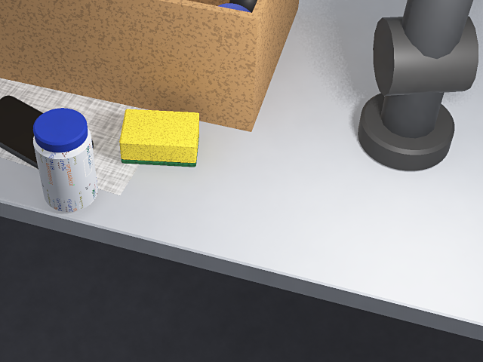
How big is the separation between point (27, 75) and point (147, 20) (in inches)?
8.10

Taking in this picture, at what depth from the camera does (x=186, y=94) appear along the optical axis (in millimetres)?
1052

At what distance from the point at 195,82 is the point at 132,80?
0.266ft

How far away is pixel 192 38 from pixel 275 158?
17.4cm

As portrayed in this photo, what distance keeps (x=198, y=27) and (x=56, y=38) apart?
18.6 cm

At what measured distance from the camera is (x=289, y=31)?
47.31 inches

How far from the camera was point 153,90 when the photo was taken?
1062 millimetres

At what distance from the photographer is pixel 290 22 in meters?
1.20

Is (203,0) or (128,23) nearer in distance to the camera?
(128,23)

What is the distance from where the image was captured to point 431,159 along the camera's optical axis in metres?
1.02

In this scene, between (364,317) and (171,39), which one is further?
(364,317)

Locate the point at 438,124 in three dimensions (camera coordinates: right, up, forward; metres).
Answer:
(0.233, 0.067, 1.038)

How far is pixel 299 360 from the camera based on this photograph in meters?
1.80

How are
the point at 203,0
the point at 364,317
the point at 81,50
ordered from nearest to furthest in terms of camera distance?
the point at 81,50, the point at 203,0, the point at 364,317

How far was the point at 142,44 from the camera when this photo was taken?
1.01m

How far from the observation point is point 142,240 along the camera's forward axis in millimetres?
956

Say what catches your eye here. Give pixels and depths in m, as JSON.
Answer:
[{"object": "jar", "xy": [65, 159], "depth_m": 0.905}]

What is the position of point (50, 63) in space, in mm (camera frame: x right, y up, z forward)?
(-235, 144, 1076)
